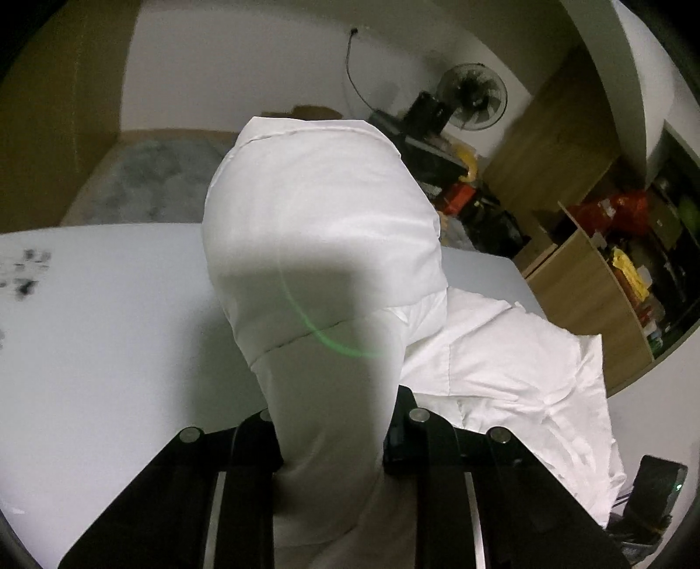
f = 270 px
Point to the grey rug. (Use 'NOT_FOUND' if it's out of view.)
column 153, row 184

How far into the scene is the surface at column 307, row 148, counting from the camera in inches?
4.0 in

At which pixel can you see the fan, and how far away, in inches? (Use 'NOT_FOUND' if it's out of view.)
column 473, row 96, 41.8 in

What's the depth of the surface at column 488, row 94 in this frame in inches?
40.6 in

